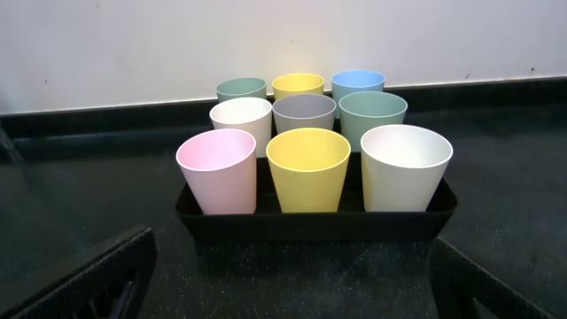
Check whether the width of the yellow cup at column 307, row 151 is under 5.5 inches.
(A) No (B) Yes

(B) Yes

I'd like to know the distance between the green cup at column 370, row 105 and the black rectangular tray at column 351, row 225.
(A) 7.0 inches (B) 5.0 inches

(A) 7.0 inches

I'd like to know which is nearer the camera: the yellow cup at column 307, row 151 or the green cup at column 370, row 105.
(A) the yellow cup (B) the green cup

(A) the yellow cup

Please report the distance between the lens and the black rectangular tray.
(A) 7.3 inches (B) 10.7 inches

(B) 10.7 inches

